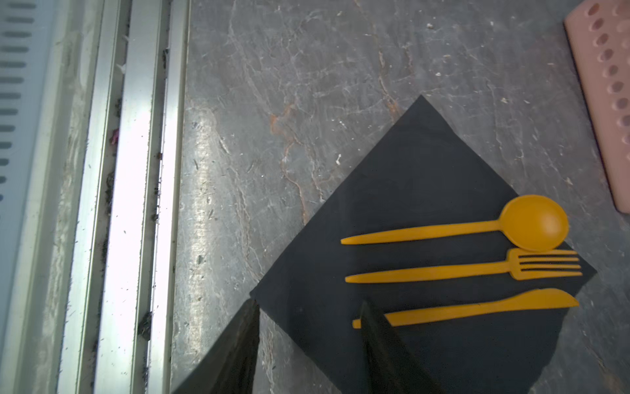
With a left-right mirroring error, which side of the gripper would the knife at (494, 307) show up on in the camera image, right or left?
Left

Which of the gripper's sides, left or right, faces the knife at (494, 307) from the wrist camera's view?
Right

